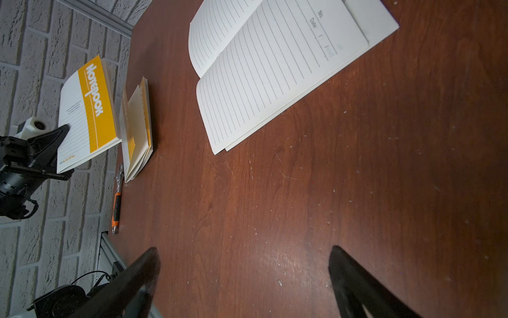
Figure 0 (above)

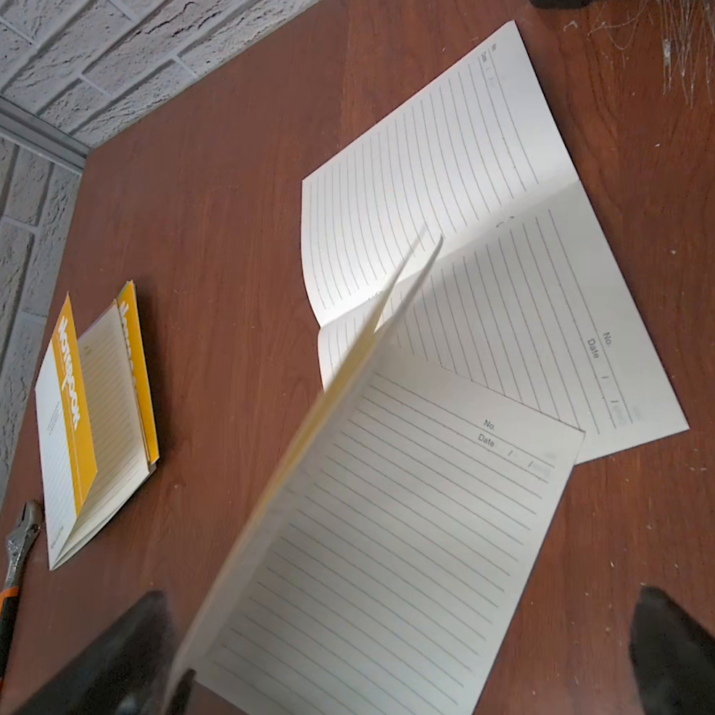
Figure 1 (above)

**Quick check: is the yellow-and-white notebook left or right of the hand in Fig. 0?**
left

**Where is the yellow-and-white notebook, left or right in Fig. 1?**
left

